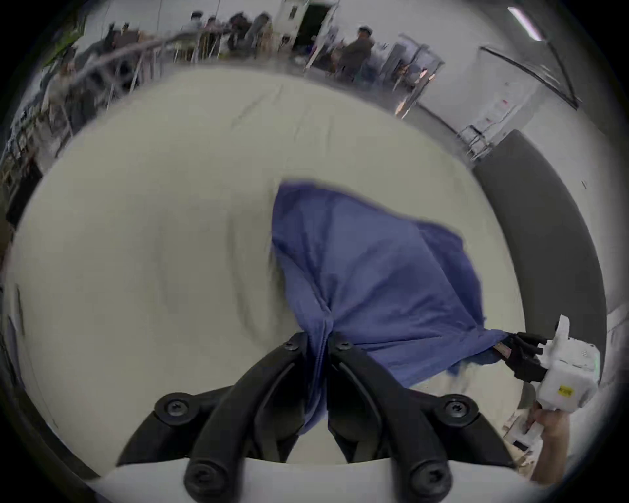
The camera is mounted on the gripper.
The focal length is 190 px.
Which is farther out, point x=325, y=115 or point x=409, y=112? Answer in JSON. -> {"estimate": "point x=409, y=112"}
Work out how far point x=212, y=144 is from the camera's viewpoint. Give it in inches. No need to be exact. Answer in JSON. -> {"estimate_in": 11}
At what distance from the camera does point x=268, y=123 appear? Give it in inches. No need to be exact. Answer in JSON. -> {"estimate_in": 13}
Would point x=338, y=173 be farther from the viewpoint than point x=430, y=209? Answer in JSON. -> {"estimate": false}
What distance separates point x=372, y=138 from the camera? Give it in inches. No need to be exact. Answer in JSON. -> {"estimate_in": 18}
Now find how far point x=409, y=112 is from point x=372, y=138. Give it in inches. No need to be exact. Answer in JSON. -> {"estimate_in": 145}
